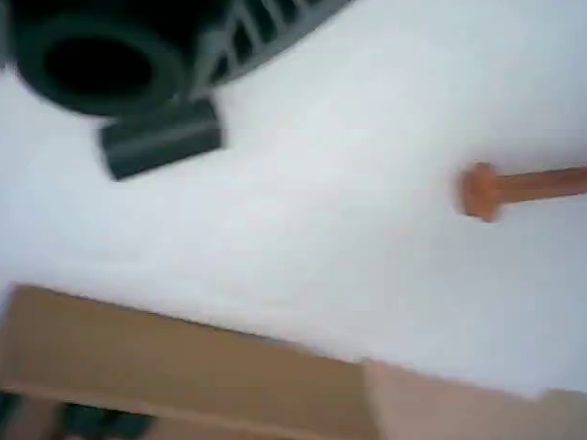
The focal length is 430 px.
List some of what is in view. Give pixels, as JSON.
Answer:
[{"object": "loose copper bolt", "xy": [523, 187]}, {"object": "black tubular sleeve", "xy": [94, 60]}, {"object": "short dark grey cylindrical sleeve", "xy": [158, 149]}]

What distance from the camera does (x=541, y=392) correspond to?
20.7cm

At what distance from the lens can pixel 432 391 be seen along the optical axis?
0.709 feet

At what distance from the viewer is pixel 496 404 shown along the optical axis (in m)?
0.207

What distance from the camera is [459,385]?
0.216 m

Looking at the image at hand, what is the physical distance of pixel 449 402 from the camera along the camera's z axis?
212 millimetres
